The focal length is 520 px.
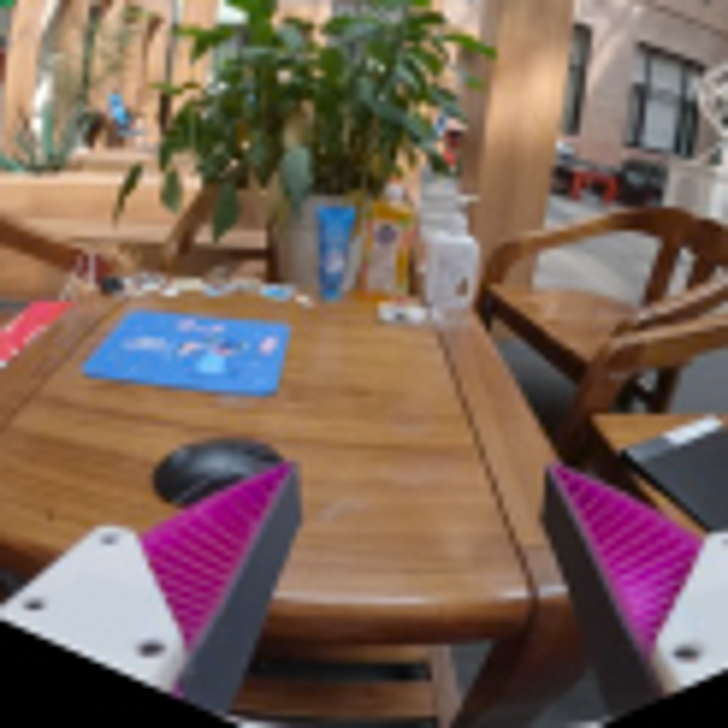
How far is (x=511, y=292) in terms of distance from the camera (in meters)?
1.545

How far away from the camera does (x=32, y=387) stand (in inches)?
20.81

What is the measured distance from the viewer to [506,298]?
1488 mm

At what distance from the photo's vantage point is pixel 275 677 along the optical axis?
0.746 metres

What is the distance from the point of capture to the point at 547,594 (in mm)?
359

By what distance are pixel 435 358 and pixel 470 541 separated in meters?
0.347

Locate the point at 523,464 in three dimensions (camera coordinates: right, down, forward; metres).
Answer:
(0.161, 0.108, 0.512)

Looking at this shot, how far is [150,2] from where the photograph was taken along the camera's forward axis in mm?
5589

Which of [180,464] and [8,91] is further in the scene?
[8,91]

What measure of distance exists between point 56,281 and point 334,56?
5.322 feet

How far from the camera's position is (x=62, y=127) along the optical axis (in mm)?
4920

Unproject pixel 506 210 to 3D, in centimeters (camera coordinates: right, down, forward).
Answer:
(54.6, -58.8, 188.4)

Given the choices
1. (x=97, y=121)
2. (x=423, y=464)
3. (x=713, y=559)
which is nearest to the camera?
(x=713, y=559)

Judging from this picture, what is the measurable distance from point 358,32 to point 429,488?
3.331 feet

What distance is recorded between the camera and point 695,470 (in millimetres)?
729

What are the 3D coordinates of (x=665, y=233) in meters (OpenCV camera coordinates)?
(0.979, -0.399, 1.443)

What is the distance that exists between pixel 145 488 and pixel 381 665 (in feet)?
2.131

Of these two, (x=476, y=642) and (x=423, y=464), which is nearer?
(x=476, y=642)

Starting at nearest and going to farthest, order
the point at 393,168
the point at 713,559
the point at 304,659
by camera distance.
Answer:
1. the point at 713,559
2. the point at 304,659
3. the point at 393,168

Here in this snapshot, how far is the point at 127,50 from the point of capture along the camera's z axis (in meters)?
5.345

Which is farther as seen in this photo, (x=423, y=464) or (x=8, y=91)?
(x=8, y=91)

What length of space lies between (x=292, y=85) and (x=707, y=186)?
5.289 m
